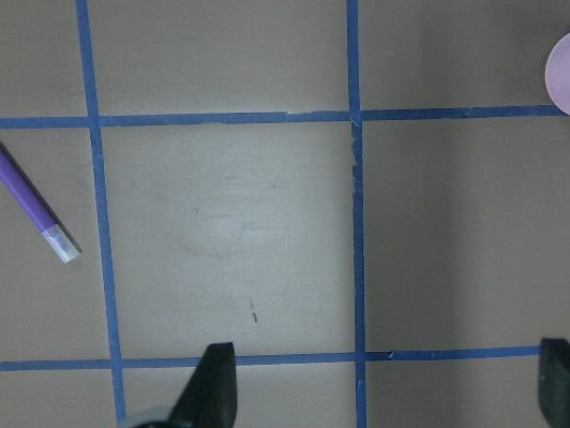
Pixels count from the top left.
Could you estimate how far the purple pen near column 38, row 205 is from the fingertips of the gripper? Use cm. 42.4 cm from the fingertips.
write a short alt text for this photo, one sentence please a wrist camera view of a pale surface marked with a grid of blue tape, with a purple stick-like object at the left and a pinkish round item at the upper right.
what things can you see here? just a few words purple pen-like stick, pale pink round object, blue tape lines, dark gripper tips
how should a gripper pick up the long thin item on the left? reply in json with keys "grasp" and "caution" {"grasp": "close the jaws across its narrow width, around the middle of the shaft", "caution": "it's partly out of view, so move the camera left to see all of it first, and grip gently so it doesn't roll"}
